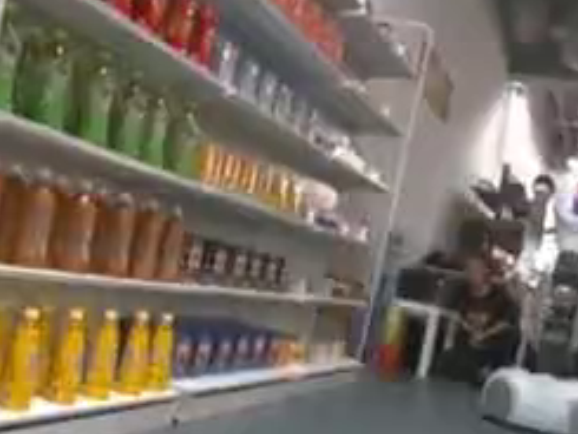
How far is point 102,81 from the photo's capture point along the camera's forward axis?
6.369 feet

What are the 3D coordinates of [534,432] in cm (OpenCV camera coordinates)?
(123.3, 107.9, 373.3)

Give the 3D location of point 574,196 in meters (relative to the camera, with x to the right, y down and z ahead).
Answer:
(1.390, -0.100, 3.703)

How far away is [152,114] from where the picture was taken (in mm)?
2197

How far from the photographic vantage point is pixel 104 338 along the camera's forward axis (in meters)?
2.156

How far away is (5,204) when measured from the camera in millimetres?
1769

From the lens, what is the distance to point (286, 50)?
2895mm

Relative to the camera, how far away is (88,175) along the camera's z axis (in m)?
2.072

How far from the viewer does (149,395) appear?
2.390m

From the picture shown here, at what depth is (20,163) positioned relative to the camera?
185.5cm

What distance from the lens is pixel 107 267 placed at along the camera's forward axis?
6.972 ft
